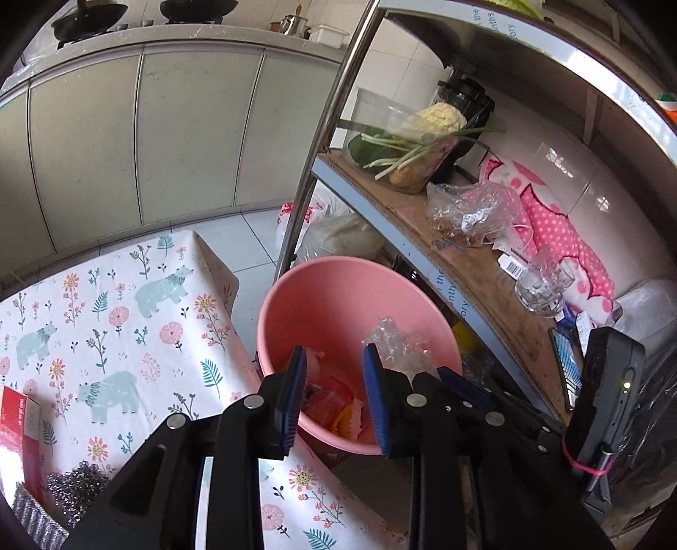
- extra depth of the surface at column 401, row 188 over the surface at column 169, row 260: 0.225 metres
- the surface at column 258, row 116 distance from viewpoint: 0.752 metres
- front-most of the surface at column 282, row 414, the surface at column 427, row 246: The surface at column 282, row 414
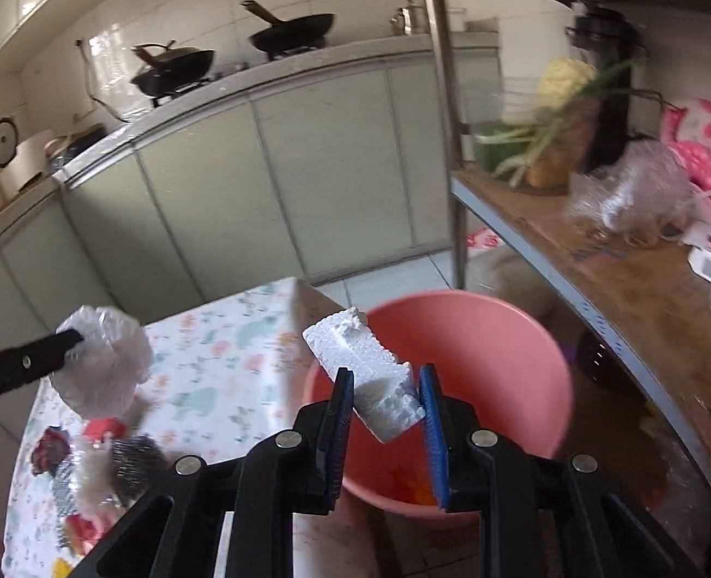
- extra depth of the surface at column 417, row 9 over the surface at column 653, row 250: 0.637 metres
- the surface at column 579, row 367 distance from viewpoint: 0.591 metres
- front-most of the surface at column 383, row 32, the surface at column 205, row 311: The surface at column 205, row 311
